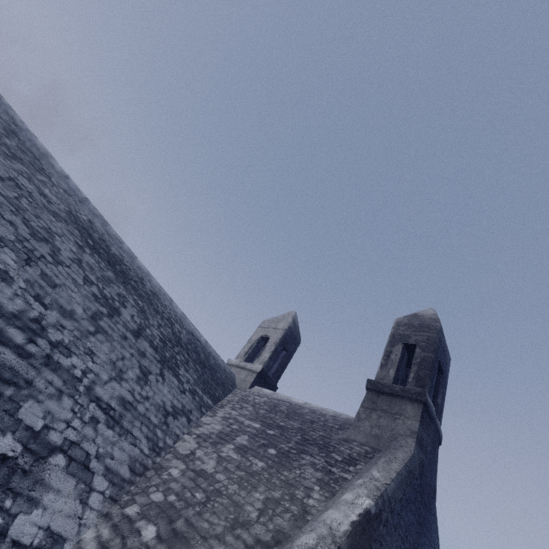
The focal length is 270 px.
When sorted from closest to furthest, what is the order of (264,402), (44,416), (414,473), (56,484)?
(56,484), (44,416), (414,473), (264,402)

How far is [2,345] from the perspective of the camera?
338 cm

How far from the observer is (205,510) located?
3609 millimetres

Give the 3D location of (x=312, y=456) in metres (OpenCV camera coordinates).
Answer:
(0.71, 3.39, 5.11)

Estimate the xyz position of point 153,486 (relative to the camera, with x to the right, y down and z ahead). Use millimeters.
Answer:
(-1772, 3121, 4035)

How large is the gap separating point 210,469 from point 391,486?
286 centimetres

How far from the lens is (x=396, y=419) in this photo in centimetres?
587

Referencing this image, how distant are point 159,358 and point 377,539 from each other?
506 cm

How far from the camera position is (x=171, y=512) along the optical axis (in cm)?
355

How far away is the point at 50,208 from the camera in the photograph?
5680mm

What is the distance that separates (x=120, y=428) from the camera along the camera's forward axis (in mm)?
4340

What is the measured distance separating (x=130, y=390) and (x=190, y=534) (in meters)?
2.56

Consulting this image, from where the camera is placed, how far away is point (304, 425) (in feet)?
21.5

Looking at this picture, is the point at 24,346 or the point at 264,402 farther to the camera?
the point at 264,402

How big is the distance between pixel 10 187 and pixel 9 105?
269cm

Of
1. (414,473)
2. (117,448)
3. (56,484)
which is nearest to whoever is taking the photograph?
(56,484)

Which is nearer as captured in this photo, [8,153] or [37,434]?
[37,434]

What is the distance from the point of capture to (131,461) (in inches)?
166

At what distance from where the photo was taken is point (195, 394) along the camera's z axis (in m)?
6.92

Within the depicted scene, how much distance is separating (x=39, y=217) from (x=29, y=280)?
1718mm

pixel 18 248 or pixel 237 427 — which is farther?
pixel 237 427

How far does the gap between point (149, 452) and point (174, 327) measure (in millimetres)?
3676

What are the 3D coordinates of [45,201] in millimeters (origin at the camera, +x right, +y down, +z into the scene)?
(-4740, -1521, 5691)
